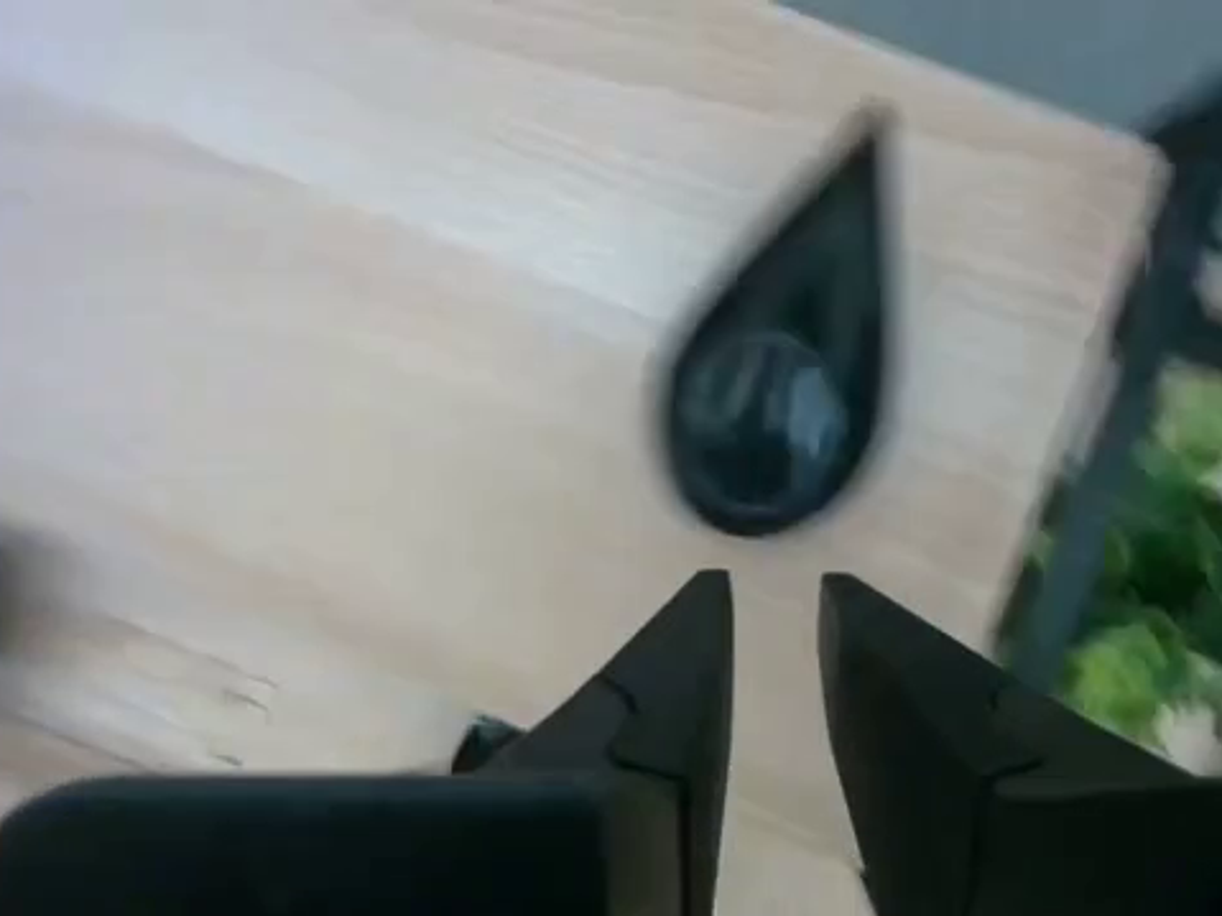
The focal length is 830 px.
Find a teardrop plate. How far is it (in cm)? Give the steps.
Pixel: (771, 384)
Edge pixels: (692, 330), (886, 330)
Size in the image = 886 - 692 = 194 px
Physical size: about 4.3 cm
Distance from the camera = focal length * physical size / size in the image = 830 * 4.3 / 194 = 18.4 cm
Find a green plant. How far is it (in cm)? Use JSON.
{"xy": [1220, 575], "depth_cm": 21.5}
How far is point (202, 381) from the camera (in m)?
0.210
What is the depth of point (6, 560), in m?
0.359
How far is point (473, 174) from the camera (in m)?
0.210
